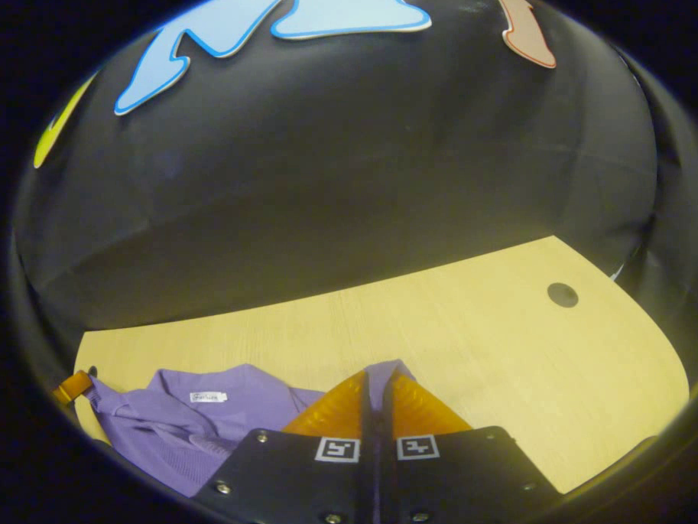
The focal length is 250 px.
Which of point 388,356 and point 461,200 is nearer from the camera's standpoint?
point 388,356

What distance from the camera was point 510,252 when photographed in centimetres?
34.2

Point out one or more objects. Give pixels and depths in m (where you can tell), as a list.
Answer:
- garment [189,420]
- black cloth wall [358,161]: 0.222 m
- table [495,345]: 0.218 m

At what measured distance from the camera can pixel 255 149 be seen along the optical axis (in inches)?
7.74

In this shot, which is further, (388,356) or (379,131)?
(388,356)

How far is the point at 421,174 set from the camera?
24.1cm

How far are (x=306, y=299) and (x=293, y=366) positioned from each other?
0.370 feet

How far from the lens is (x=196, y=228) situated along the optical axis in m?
0.235

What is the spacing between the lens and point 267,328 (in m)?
0.295

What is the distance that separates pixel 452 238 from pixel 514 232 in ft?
0.426

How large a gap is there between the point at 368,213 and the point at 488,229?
0.612 ft

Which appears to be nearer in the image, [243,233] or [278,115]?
[278,115]

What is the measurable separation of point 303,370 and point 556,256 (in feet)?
1.437

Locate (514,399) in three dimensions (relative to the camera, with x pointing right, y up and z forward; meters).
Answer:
(0.152, -0.148, 0.156)

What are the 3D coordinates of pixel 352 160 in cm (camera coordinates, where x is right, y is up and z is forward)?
(0.1, 11.2, 22.1)

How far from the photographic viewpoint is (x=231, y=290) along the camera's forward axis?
0.300 m

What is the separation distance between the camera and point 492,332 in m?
0.232

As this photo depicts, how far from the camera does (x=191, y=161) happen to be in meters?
0.189
